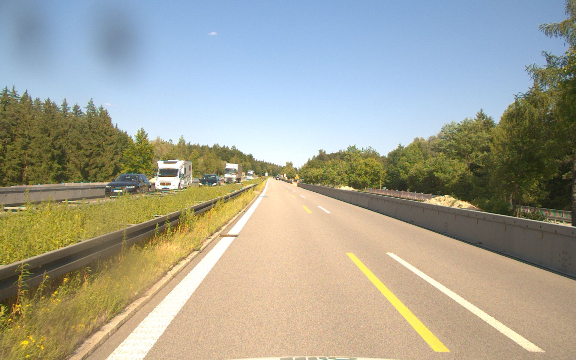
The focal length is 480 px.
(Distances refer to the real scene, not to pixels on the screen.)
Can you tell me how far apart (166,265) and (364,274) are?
3125 millimetres

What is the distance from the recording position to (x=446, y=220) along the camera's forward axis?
14.4 m

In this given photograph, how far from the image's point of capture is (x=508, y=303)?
608 centimetres

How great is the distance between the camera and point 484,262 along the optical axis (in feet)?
29.7

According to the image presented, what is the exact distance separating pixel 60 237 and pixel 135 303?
3.70 feet

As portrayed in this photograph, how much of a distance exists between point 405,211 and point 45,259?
15.8 meters

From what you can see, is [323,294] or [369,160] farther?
[369,160]

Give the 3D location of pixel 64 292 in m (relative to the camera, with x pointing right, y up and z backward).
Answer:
(-2.44, -1.18, -5.20)

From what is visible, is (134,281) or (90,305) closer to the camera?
(90,305)

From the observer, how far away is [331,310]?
5746 millimetres

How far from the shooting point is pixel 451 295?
6427mm

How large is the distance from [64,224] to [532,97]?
20.0m

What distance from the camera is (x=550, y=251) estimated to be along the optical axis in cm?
877

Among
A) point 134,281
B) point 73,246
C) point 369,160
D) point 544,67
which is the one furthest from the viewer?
point 369,160

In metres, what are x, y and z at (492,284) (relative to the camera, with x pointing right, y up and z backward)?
(2.96, -1.52, -7.17)

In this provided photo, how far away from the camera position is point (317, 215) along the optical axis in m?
20.3

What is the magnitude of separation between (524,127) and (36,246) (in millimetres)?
26030

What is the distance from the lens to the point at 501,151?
2624 cm

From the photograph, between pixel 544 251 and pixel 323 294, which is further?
pixel 544 251

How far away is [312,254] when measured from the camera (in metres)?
10.0

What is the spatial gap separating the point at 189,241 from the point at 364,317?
18.6 ft

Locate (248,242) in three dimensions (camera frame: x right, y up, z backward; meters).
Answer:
(-1.05, -1.50, -11.61)

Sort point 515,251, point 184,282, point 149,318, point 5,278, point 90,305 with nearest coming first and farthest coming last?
point 5,278
point 90,305
point 149,318
point 184,282
point 515,251
